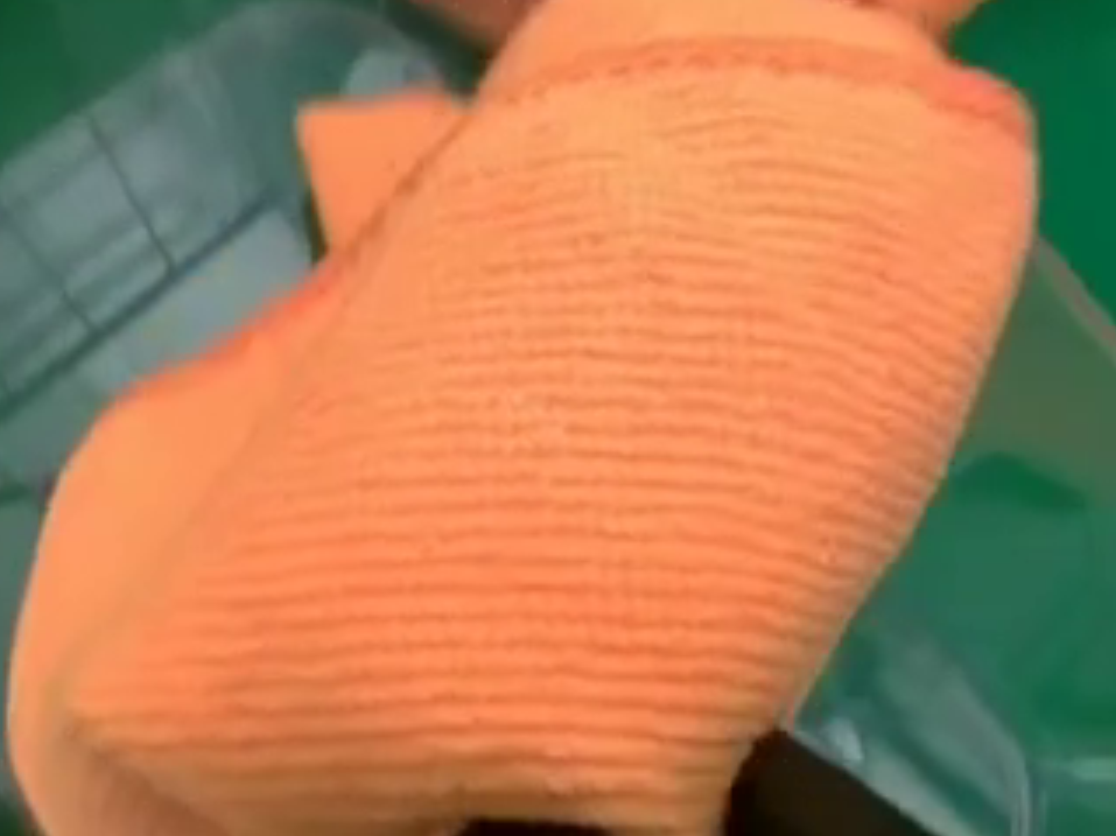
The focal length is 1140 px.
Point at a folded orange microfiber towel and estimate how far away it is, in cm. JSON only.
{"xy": [533, 473], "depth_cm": 9.1}
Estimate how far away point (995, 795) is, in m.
0.224
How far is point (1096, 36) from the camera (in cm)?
25.3
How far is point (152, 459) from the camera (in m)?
0.112
